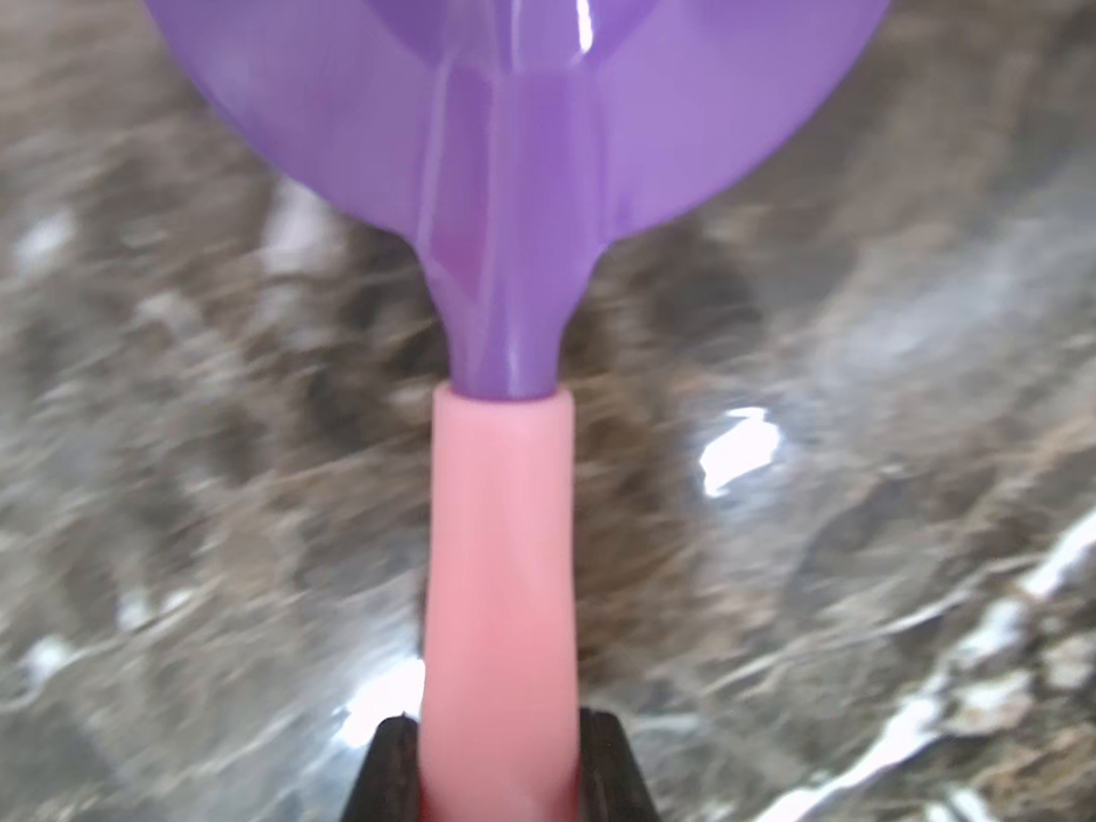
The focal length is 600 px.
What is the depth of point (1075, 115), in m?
0.07
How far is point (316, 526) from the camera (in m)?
0.10
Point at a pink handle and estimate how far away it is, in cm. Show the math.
Location: (499, 713)
Opposite edges: (426, 665), (576, 665)
Size in the image = 576 - 426 = 150 px
Real size ≈ 1.8 cm
Depth = focal length * real size / size in the image = 600 * 1.8 / 150 = 7.2 cm
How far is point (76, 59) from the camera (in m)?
0.08
